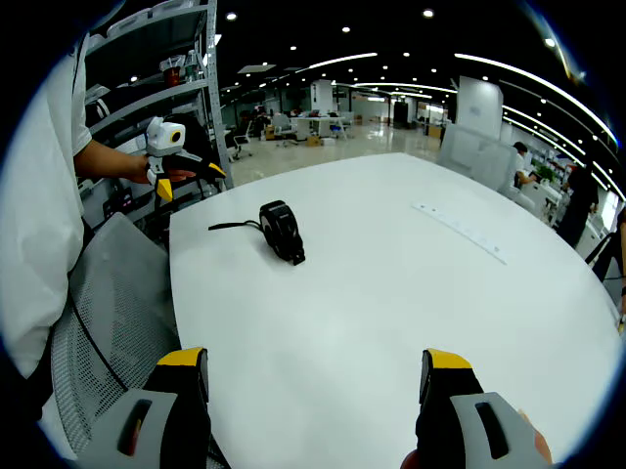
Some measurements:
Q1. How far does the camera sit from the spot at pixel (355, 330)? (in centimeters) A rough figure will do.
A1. 24

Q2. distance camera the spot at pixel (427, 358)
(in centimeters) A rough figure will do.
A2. 9

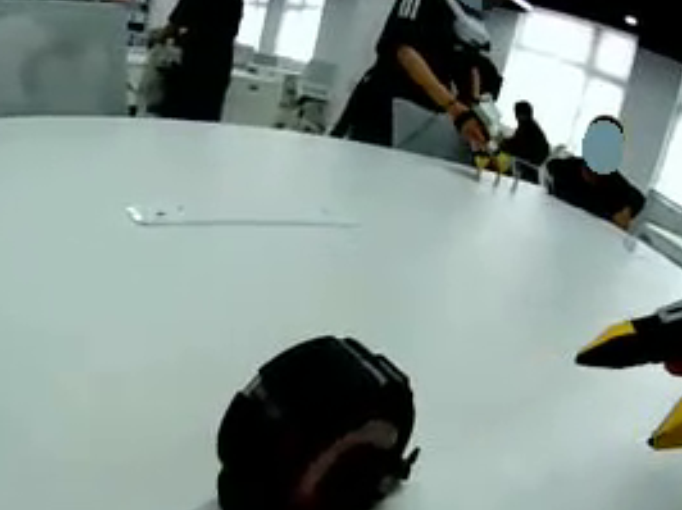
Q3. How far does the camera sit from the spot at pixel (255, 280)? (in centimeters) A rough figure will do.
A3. 46

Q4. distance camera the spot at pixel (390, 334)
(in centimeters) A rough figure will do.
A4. 44

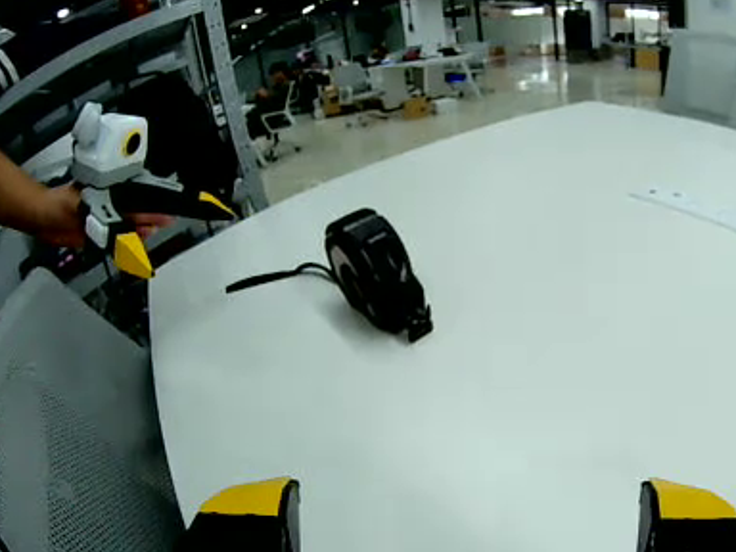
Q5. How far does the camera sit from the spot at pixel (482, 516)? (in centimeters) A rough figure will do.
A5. 18

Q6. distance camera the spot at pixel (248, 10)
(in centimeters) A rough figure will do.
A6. 532

